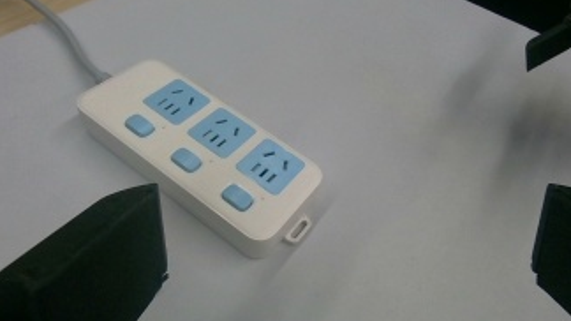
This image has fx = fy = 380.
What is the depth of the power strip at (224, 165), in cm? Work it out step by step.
Physical span ≈ 17.5 cm
Edge pixels: (111, 78), (307, 230)
Apparent span = √((307 - 111)² + (230 - 78)²) = 248 px
Distance = focal length × physical span / apparent span = 380 × 17.5 / 248 = 26.8 cm
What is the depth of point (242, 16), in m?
0.39
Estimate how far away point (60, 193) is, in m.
0.24
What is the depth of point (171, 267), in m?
0.23
